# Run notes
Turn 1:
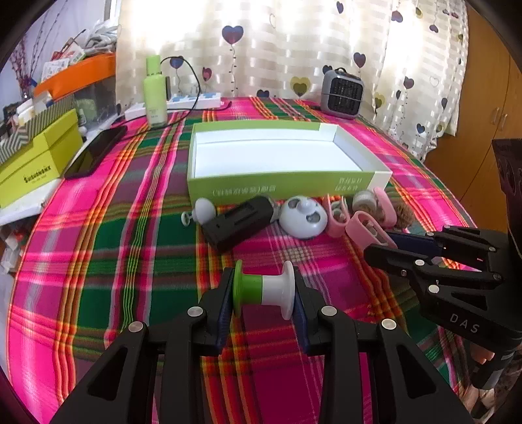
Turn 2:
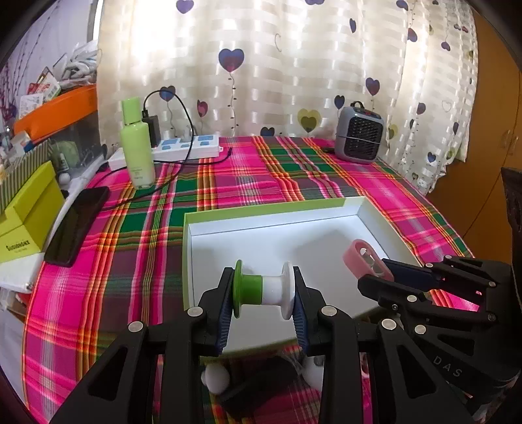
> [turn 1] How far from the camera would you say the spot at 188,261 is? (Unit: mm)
Around 150 millimetres.
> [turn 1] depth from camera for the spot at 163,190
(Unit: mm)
Maybe 203 millimetres.
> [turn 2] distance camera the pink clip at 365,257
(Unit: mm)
142 millimetres or so.
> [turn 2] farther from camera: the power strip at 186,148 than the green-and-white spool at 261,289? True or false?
True.
